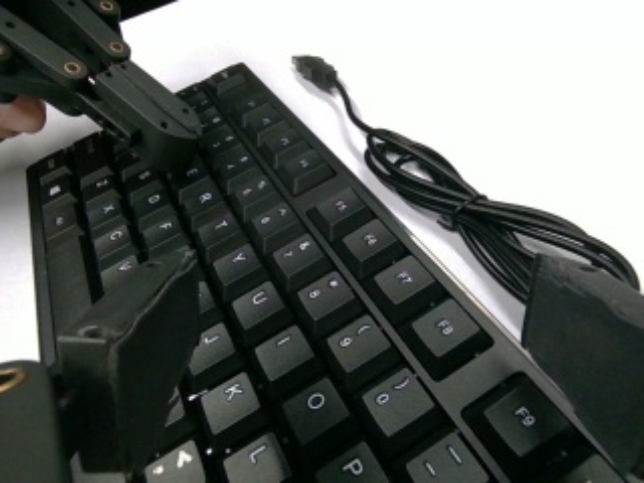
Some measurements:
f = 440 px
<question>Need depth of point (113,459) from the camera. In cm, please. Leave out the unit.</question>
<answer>6.4</answer>
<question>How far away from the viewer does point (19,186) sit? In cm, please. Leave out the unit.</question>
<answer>23.8</answer>
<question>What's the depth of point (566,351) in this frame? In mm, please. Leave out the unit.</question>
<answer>79</answer>
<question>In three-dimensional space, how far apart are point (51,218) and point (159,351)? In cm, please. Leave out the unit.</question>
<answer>14.7</answer>
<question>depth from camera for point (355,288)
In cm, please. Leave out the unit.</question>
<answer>13.5</answer>
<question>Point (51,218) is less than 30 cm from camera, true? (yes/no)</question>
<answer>Yes.</answer>
